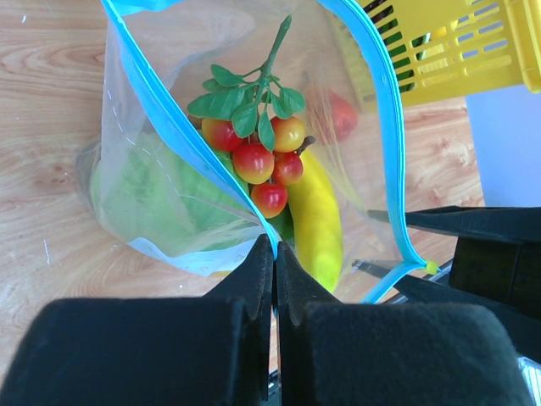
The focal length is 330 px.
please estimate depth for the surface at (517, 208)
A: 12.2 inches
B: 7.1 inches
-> B
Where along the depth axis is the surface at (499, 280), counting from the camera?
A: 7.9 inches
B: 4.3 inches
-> A
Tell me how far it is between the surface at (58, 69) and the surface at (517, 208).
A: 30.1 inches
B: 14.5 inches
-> B
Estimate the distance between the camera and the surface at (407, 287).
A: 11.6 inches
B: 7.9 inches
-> B
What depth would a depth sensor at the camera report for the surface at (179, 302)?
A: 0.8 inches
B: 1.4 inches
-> B
